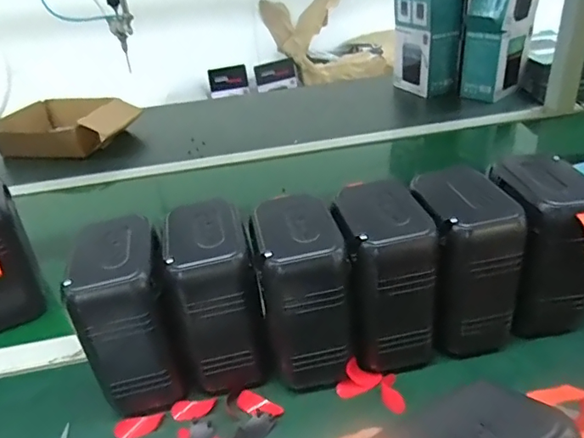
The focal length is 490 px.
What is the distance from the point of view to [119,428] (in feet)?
1.44

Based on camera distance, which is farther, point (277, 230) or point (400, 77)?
point (400, 77)

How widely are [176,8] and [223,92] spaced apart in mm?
455

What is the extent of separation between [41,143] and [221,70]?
163.7 cm

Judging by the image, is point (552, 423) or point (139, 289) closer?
point (552, 423)

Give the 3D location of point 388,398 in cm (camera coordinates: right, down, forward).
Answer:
(8.6, 16.0, 43.7)

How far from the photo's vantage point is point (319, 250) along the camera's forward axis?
394mm

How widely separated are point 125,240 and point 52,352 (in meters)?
0.20

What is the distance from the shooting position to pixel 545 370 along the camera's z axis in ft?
1.47

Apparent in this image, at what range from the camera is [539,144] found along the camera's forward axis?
3.499 feet

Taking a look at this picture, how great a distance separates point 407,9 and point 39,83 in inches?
73.96

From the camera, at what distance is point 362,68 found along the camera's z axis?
7.578 feet

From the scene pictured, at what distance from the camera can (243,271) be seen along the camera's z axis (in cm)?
41.1

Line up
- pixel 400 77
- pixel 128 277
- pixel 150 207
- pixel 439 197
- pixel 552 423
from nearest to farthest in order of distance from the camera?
pixel 552 423
pixel 128 277
pixel 439 197
pixel 150 207
pixel 400 77

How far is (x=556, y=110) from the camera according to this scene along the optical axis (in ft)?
3.35

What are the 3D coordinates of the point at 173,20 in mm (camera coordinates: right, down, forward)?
(-576, -965, 2383)

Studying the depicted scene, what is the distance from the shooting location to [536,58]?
115.7 cm

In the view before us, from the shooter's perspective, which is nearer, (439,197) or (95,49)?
(439,197)

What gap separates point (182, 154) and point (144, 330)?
702 millimetres

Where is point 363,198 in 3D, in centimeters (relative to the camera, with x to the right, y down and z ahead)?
(6.9, -2.0, 47.2)

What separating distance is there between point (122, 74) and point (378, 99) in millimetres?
1607

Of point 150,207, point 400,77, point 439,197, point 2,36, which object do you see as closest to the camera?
point 439,197

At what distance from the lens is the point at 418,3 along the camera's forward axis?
111.7 cm
